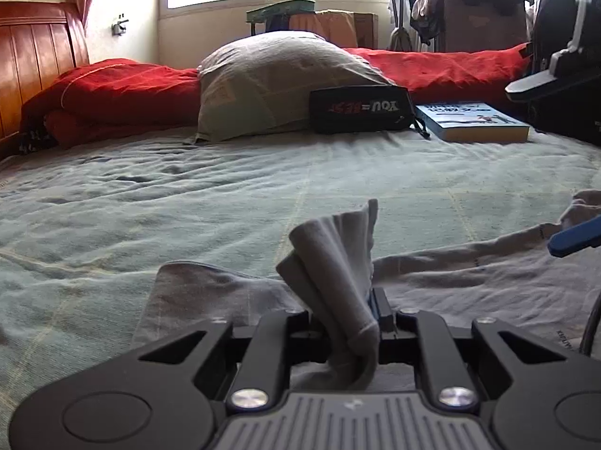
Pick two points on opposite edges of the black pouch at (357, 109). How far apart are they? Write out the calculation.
Real span ≈ 20.9 cm
Edges: (309, 107), (414, 112)
Span in the image = √((414 - 309)² + (112 - 107)²) = 105 px
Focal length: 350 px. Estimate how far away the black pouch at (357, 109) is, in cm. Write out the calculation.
Depth = focal length × real span / span in the image = 350 × 20.9 / 105 = 69.7 cm
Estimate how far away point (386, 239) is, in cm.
29.0
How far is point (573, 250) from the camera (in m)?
0.193
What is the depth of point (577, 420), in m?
0.046
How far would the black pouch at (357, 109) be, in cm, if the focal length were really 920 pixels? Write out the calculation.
Depth = focal length × real span / span in the image = 920 × 20.9 / 105 = 183.1 cm
